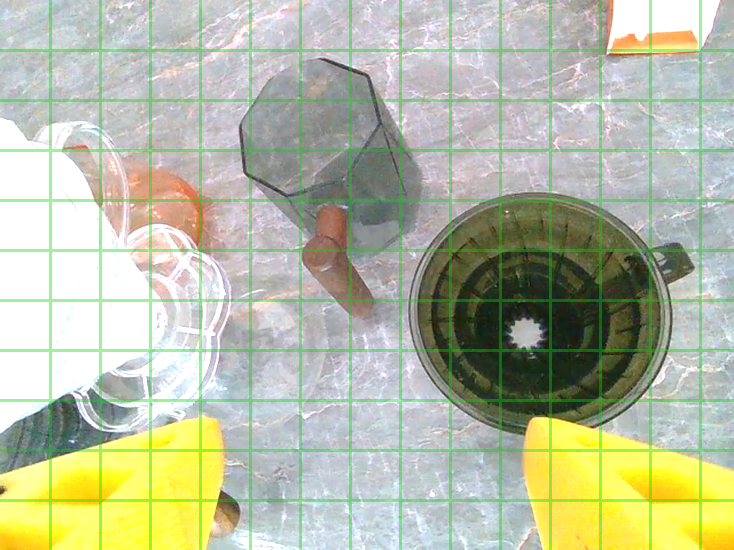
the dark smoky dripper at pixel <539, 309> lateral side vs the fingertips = right
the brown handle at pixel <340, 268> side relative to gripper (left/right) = left
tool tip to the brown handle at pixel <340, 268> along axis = 132mm
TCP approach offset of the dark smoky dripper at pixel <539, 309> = 160mm
